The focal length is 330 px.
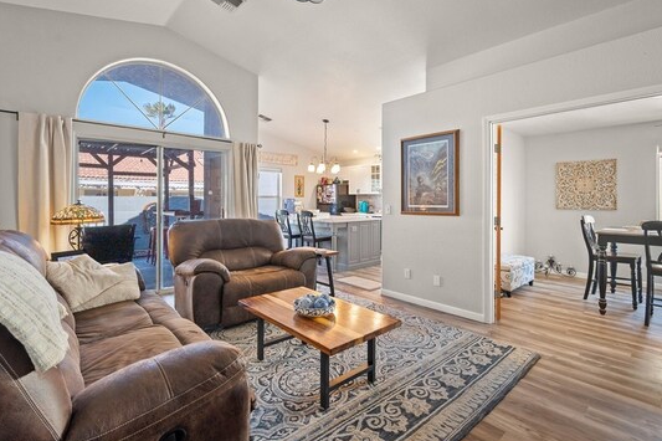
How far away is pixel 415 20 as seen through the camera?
10.8 ft

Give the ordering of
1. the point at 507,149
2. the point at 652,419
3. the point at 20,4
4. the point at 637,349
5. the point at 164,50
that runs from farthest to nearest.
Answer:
the point at 507,149 → the point at 164,50 → the point at 20,4 → the point at 637,349 → the point at 652,419

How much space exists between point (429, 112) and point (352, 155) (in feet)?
17.5

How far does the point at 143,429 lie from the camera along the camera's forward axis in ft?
3.26

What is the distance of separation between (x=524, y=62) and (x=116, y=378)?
13.1 ft

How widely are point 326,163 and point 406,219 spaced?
5399 millimetres

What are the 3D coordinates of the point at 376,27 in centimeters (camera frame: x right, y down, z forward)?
(50, -209, 351)

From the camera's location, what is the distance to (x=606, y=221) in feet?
16.5

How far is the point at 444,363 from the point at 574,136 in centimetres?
475

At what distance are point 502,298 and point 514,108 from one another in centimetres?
234

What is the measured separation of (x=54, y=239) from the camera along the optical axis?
3559 millimetres

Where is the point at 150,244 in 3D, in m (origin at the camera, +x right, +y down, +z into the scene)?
(-2.36, 0.30, 4.42)

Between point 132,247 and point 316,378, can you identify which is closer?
point 316,378

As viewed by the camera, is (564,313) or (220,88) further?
(220,88)

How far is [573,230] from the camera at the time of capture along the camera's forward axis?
17.4 feet

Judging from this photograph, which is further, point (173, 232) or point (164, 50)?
point (164, 50)

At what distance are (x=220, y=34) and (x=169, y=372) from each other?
429 centimetres

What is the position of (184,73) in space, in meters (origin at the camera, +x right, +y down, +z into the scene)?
(-1.99, -2.00, 4.47)

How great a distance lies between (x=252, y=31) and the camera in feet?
13.1

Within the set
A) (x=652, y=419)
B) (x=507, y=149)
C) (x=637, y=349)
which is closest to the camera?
(x=652, y=419)

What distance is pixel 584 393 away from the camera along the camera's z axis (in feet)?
6.99

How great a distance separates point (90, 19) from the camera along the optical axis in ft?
12.2

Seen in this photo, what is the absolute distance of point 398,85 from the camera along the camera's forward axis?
4738mm
